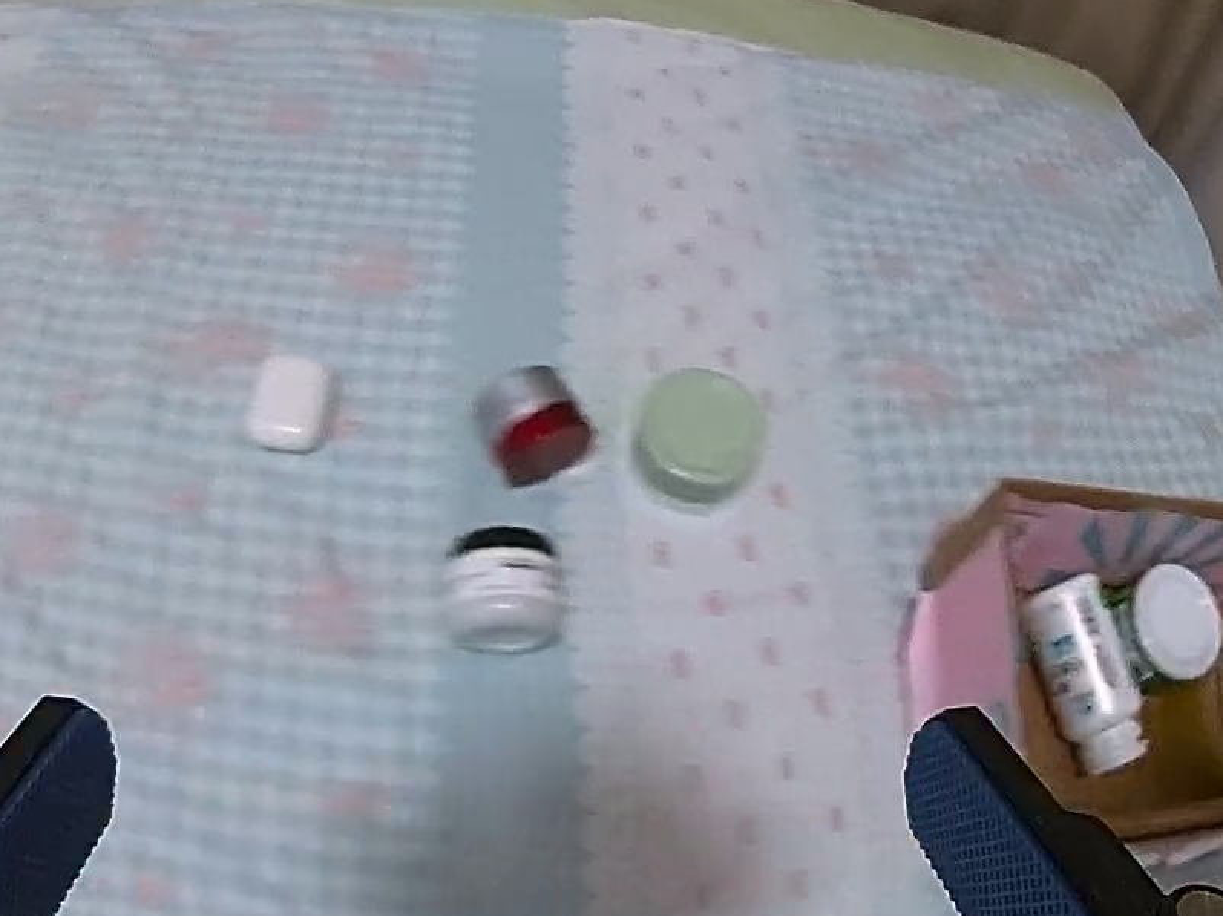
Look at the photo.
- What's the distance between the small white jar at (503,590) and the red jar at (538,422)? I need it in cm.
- 10.1 centimetres
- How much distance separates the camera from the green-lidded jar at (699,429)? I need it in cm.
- 51.6 centimetres
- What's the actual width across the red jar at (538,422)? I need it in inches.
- 2.2 inches
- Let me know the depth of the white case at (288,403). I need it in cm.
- 54.4 centimetres
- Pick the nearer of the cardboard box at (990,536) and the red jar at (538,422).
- the cardboard box
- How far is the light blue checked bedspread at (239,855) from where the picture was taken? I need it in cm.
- 41.4 centimetres
